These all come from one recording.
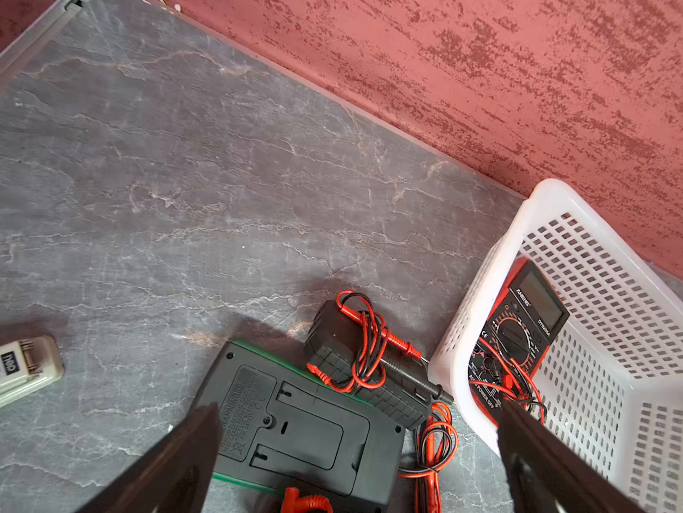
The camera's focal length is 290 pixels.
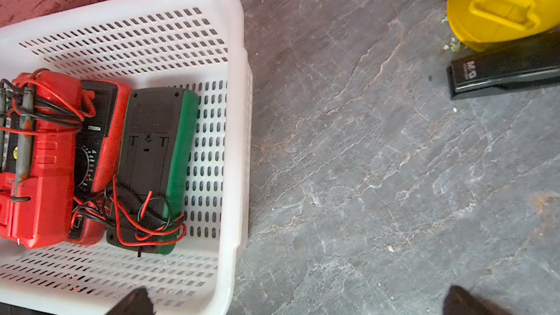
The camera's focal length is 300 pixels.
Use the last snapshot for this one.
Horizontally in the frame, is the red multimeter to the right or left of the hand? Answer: Left
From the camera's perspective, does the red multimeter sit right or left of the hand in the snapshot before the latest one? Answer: Right
